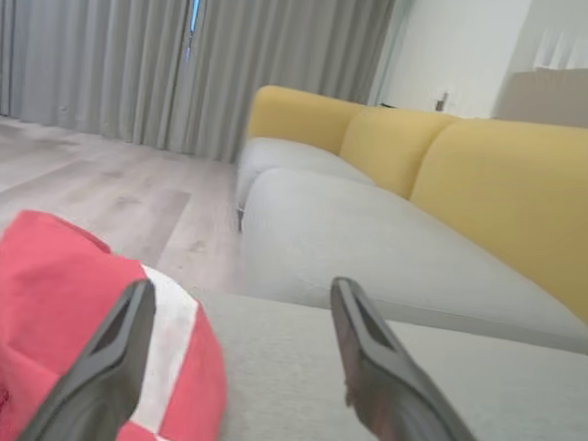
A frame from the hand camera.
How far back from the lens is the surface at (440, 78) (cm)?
The camera is 249 centimeters from the surface at (440, 78).
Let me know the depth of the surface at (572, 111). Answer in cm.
I'd estimate 152 centimeters.
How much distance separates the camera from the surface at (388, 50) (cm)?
Around 347 centimeters.
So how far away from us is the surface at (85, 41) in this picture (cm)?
331 centimeters, roughly.
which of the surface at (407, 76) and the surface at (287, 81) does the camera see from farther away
The surface at (287, 81) is further.
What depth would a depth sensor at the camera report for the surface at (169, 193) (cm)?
Close to 228 centimeters.
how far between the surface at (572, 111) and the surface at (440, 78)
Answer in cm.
The distance is about 106 centimeters.
